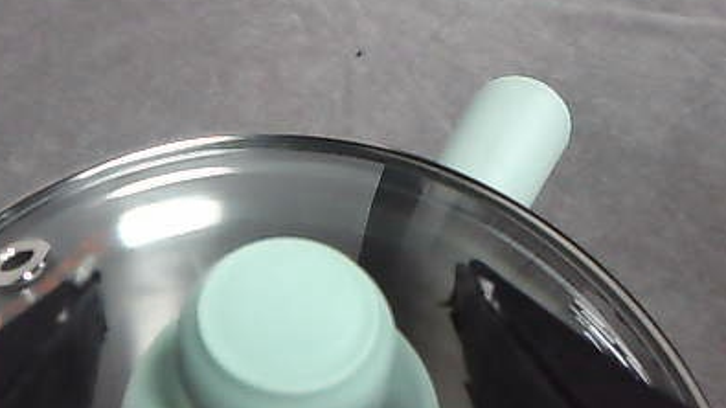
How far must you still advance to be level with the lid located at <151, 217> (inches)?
2.6 inches.
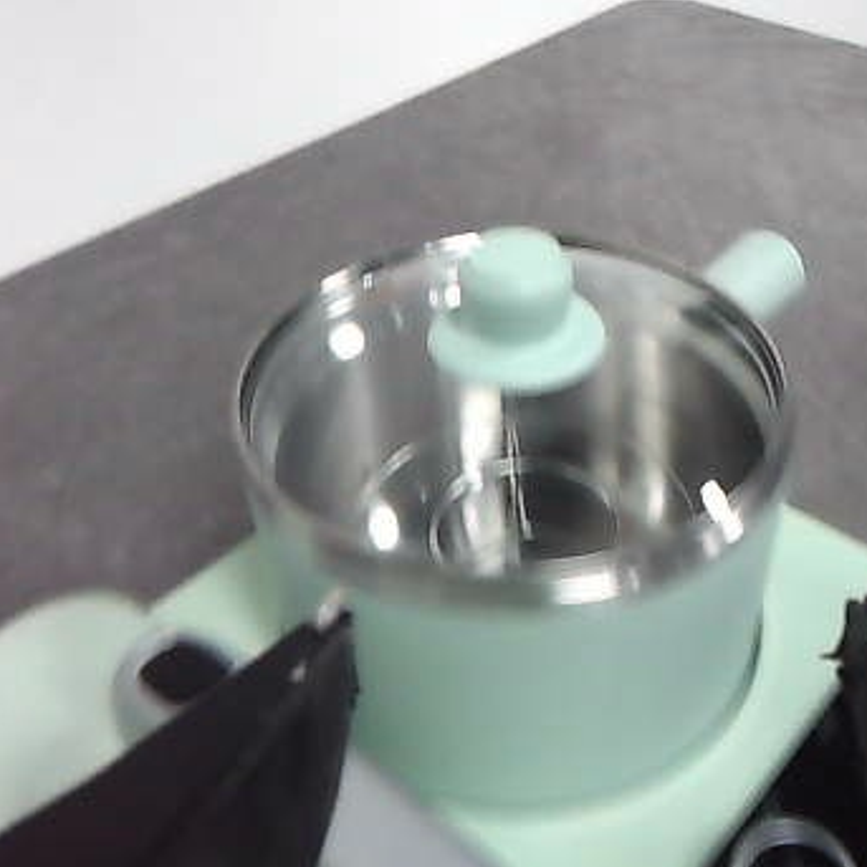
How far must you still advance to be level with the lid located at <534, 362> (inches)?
7.2 inches.
